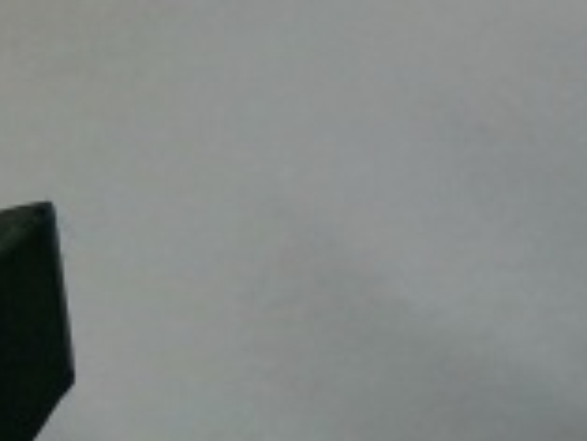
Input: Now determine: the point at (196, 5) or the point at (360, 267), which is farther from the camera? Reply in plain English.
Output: My answer is the point at (196, 5).
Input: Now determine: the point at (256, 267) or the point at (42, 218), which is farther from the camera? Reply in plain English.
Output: My answer is the point at (256, 267).
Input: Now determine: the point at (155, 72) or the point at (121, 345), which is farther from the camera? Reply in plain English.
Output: My answer is the point at (155, 72).
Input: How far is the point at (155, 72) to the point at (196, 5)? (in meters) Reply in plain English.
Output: About 0.022m.
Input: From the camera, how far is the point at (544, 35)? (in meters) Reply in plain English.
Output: 0.172m or so.
